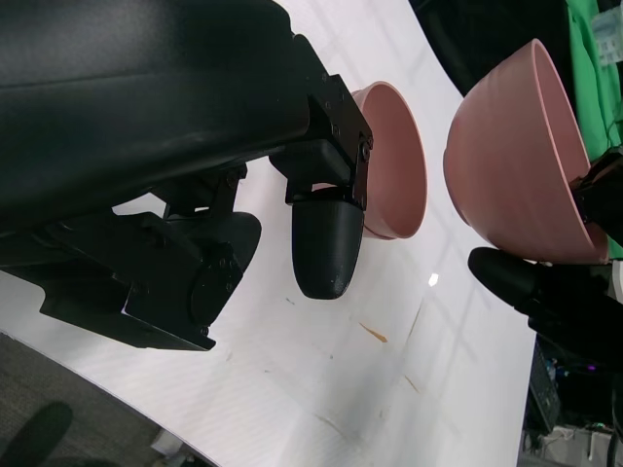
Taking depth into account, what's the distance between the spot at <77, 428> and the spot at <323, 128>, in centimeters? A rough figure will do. 85 cm
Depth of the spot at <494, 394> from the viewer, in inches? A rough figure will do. 21 in
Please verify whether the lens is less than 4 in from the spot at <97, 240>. yes
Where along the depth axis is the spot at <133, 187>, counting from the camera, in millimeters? 63 mm
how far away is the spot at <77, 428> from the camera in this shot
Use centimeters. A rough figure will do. 72 cm
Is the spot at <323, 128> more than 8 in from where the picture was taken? no
